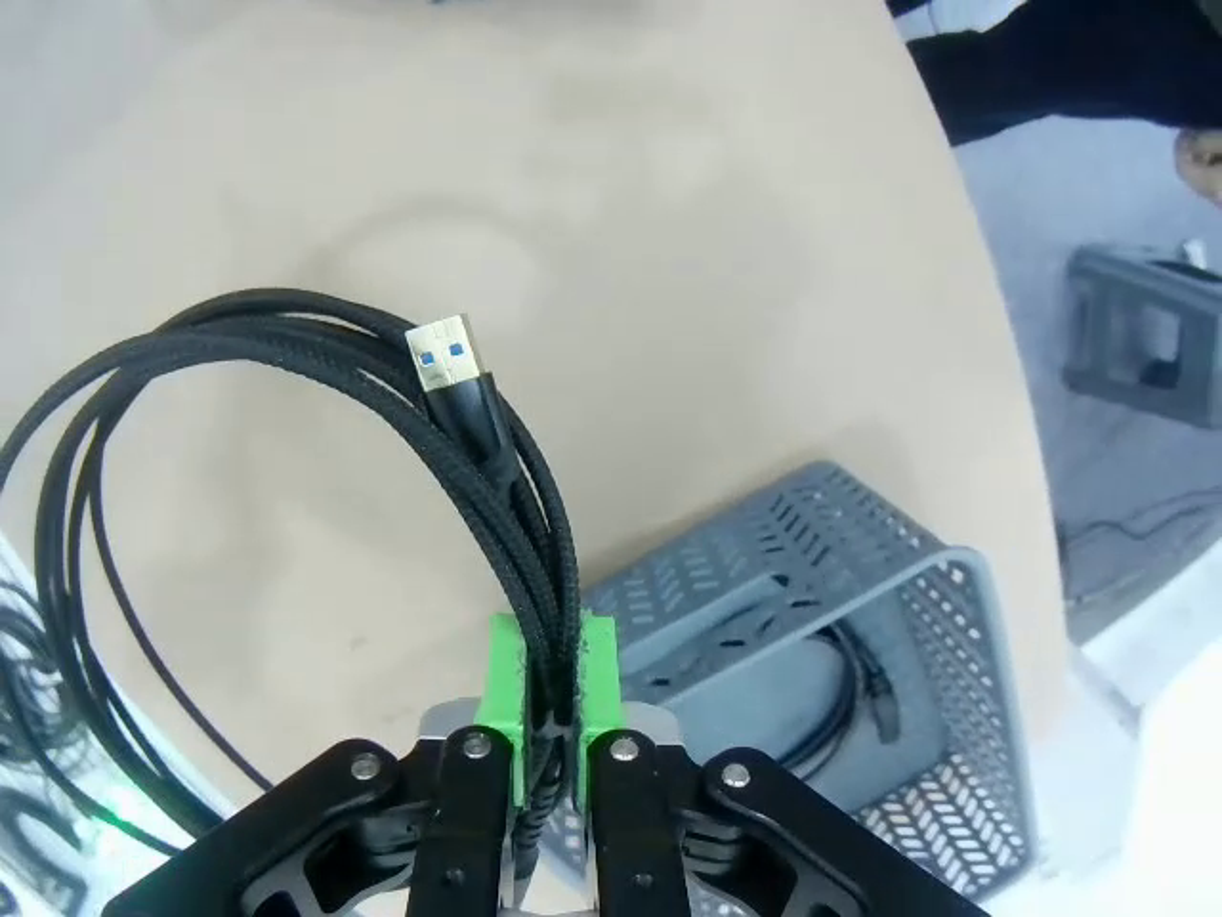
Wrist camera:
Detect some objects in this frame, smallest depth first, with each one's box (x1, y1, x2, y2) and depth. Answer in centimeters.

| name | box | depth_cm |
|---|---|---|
| gray plastic basket | [586, 462, 1035, 898] | 27.7 |
| gray plastic stool | [1064, 246, 1222, 428] | 118.2 |

